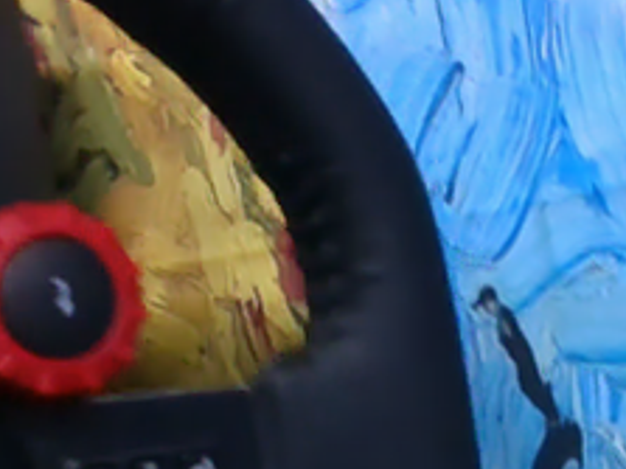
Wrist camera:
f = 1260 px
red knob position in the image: (43, 299)
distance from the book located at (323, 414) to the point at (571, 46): book not visible
